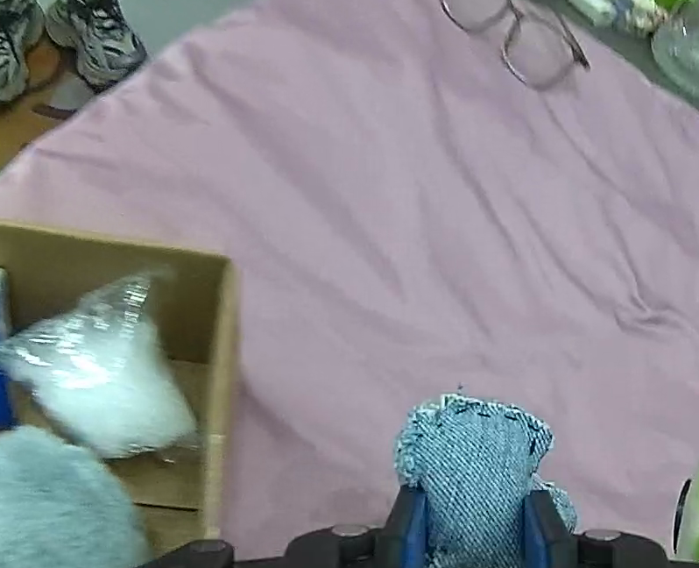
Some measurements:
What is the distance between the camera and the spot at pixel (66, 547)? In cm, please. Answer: 18.6 cm.
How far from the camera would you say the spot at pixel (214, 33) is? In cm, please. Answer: 42.5 cm.
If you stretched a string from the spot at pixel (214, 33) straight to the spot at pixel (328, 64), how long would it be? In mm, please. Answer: 84 mm.
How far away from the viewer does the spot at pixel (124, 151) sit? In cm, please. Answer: 35.2 cm.
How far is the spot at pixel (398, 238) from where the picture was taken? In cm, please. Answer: 36.9 cm.
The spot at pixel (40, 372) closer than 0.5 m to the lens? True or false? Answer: True.
